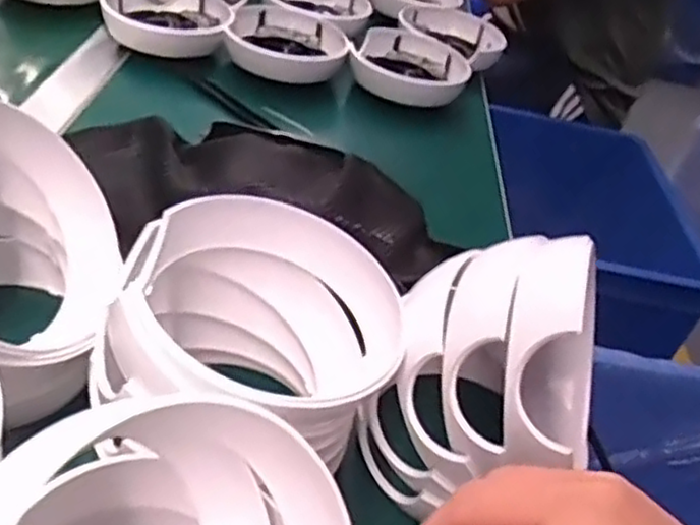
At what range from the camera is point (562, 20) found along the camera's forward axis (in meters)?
1.137

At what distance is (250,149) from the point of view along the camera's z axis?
1.526 ft

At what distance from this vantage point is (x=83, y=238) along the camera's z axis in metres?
0.363

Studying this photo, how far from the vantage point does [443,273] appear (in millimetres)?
330

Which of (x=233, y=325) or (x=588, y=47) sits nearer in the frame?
(x=233, y=325)

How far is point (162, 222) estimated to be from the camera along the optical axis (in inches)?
12.25

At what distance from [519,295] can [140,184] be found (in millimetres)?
250

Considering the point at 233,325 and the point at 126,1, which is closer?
the point at 233,325

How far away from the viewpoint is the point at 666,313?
2.850ft

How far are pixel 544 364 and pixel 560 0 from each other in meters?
0.900

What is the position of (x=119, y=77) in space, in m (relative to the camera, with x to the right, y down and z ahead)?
(-0.204, -0.163, 0.636)

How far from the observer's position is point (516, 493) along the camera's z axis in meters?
0.225

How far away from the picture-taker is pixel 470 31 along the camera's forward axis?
32.23 inches

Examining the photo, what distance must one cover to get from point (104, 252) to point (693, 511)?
820mm

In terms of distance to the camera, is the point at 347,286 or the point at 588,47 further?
the point at 588,47

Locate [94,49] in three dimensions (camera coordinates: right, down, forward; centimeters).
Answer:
(-23.0, -19.2, 64.8)

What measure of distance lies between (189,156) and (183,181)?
0.123 feet

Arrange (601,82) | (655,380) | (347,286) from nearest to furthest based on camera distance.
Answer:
(347,286) < (655,380) < (601,82)

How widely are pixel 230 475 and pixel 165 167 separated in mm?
232

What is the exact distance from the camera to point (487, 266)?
309mm

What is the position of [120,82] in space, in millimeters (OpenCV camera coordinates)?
(-201, -157, 631)

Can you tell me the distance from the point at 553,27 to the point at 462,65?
517mm

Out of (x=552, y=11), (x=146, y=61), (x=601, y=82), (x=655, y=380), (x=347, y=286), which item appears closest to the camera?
(x=347, y=286)
